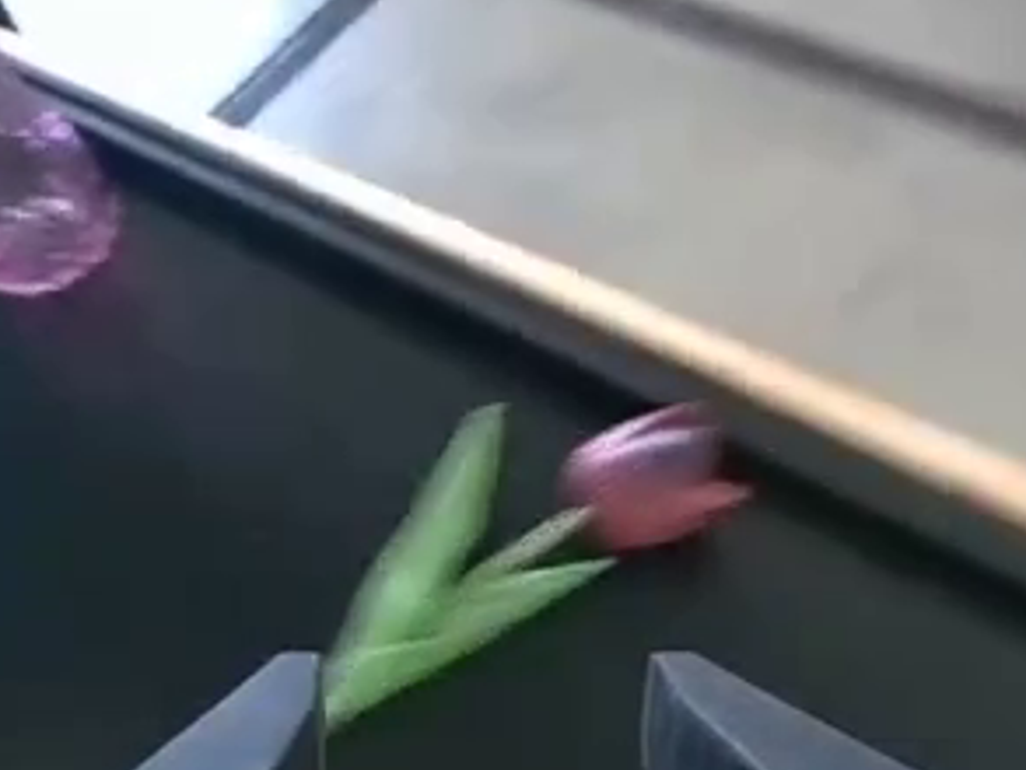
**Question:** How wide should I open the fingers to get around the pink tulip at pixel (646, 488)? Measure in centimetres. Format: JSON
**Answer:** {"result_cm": 4.5}

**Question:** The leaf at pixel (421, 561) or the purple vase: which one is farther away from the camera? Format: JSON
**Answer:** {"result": "purple vase"}

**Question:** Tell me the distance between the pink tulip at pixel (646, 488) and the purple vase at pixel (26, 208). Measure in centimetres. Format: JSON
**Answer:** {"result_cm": 26.6}

